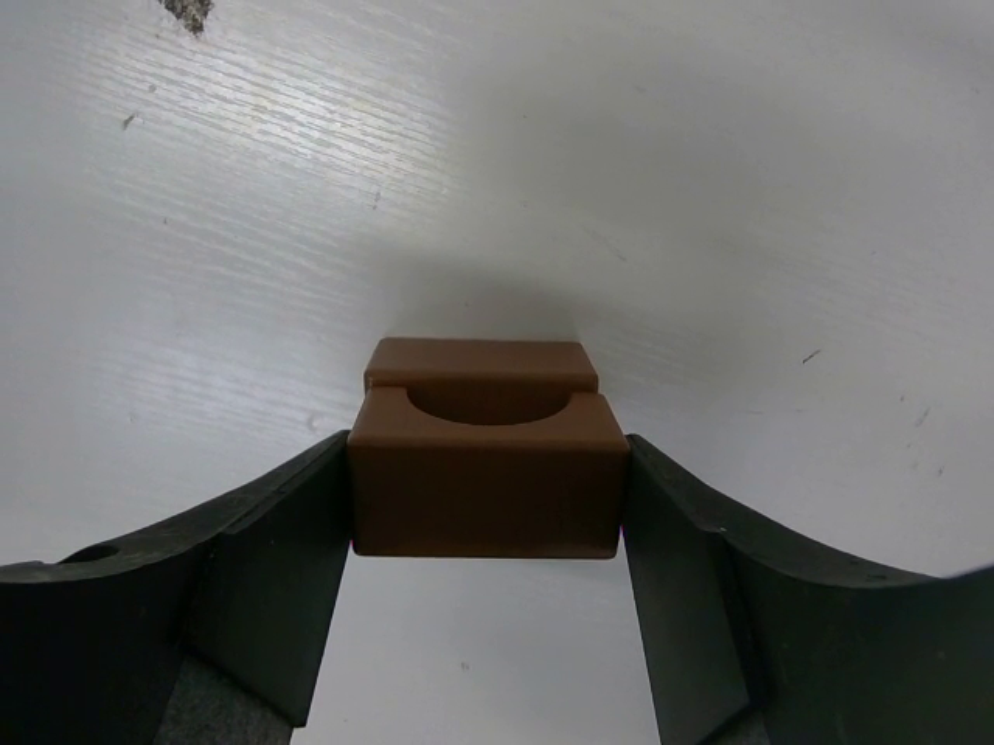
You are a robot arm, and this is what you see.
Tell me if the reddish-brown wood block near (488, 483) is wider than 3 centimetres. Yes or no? yes
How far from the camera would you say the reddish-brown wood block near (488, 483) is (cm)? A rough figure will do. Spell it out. thirteen centimetres
